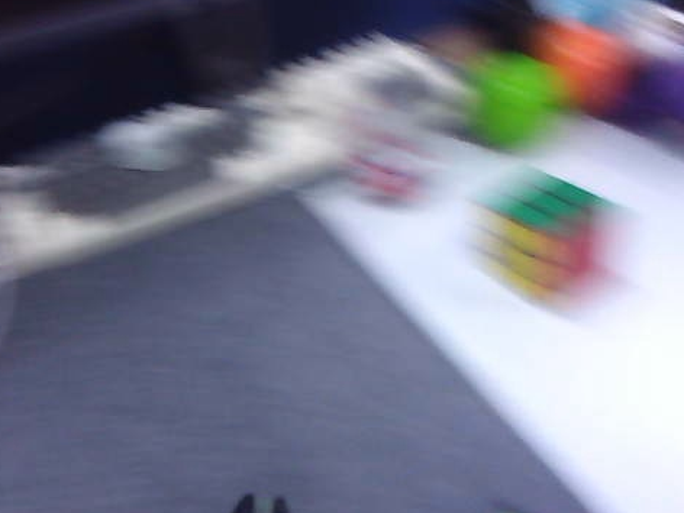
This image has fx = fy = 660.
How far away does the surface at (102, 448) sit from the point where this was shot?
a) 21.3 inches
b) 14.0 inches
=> b)
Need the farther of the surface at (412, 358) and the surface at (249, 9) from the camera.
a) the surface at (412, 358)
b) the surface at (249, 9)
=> b)
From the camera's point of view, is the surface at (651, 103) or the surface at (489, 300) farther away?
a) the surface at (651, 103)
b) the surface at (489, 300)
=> a)
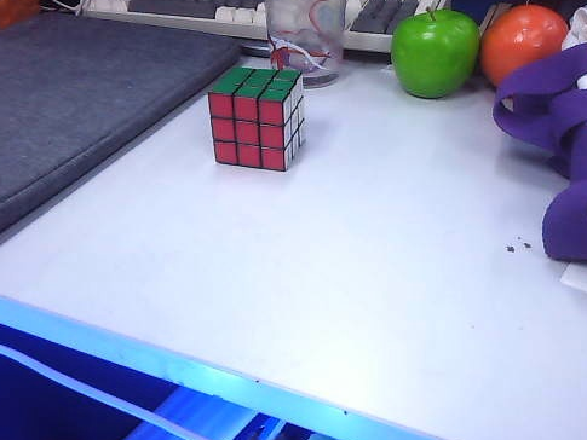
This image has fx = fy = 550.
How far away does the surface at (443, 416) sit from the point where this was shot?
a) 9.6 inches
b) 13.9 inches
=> a)
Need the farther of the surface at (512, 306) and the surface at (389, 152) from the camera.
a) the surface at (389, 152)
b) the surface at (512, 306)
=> a)
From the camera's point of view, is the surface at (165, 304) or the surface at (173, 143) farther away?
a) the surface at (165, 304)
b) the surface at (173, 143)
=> b)
